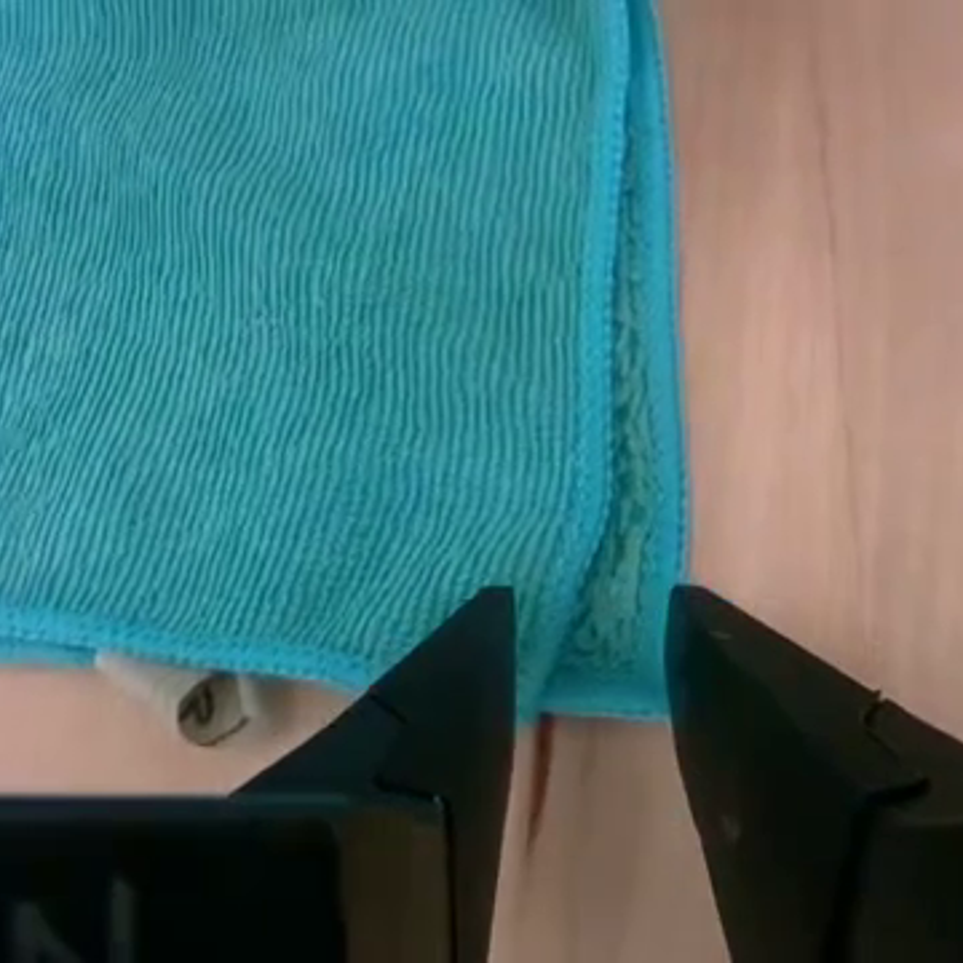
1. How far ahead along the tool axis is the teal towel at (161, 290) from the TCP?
5.8 centimetres
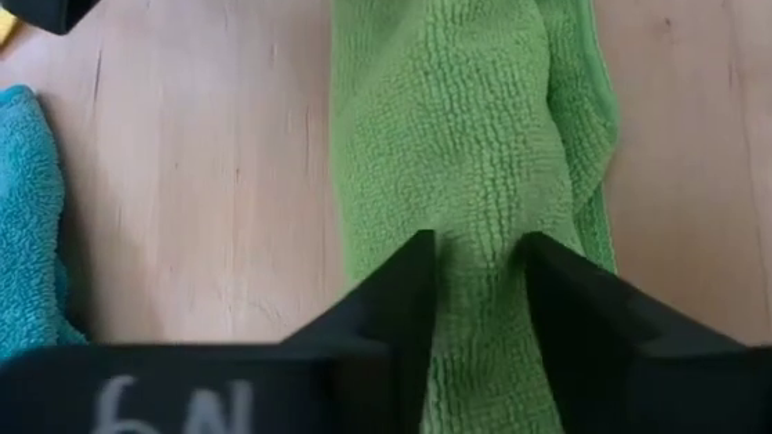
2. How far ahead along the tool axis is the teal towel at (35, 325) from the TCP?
5.5 centimetres
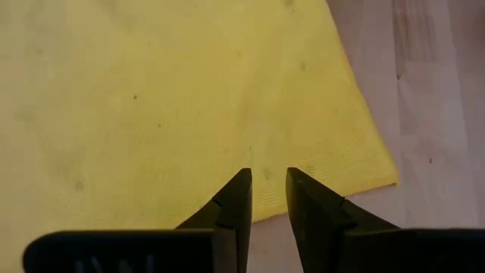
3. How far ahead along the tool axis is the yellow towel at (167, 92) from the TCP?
11.3 centimetres
